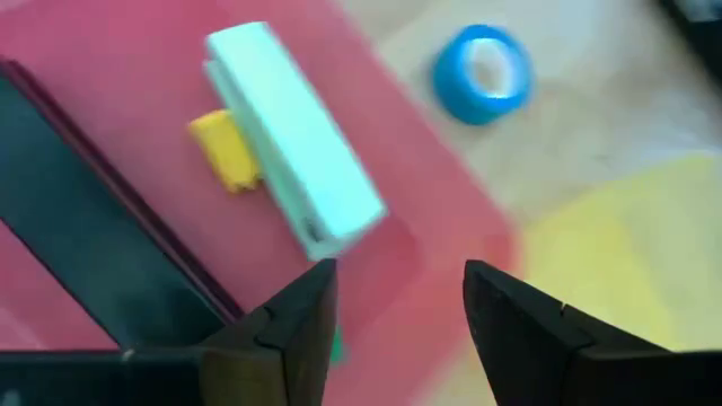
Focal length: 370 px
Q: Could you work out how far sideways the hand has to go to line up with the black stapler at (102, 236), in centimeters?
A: left: 9.9
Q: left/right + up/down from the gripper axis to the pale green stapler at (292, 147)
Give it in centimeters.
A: left: 4.1 and up: 2.6
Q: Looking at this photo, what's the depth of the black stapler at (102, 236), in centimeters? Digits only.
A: 12.3
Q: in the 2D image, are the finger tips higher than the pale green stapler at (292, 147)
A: no
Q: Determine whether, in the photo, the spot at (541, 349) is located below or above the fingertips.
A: below
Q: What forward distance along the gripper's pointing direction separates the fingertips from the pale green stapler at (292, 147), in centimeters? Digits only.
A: 5.8
